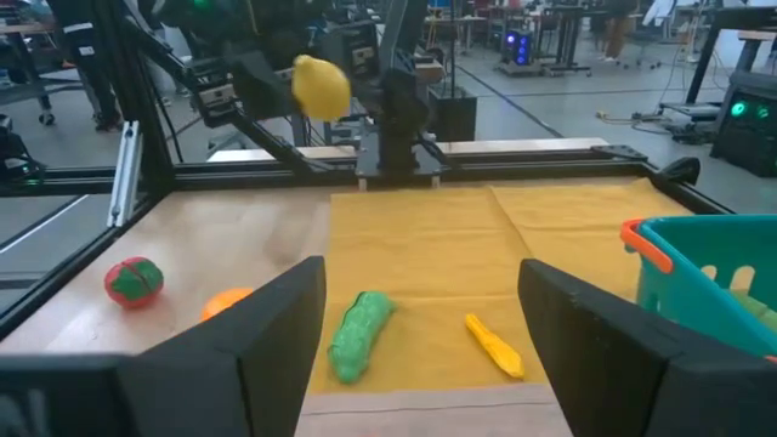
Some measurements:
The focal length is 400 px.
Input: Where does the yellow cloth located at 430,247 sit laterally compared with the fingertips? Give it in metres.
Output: right by 0.04
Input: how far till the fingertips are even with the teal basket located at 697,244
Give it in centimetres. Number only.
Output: 17
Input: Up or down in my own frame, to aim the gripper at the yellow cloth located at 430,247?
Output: down
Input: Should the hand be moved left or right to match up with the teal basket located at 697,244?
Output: right
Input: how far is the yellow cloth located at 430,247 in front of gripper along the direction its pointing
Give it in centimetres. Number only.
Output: 29
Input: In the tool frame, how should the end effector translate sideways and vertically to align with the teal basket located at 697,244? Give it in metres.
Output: right by 0.22, down by 0.07
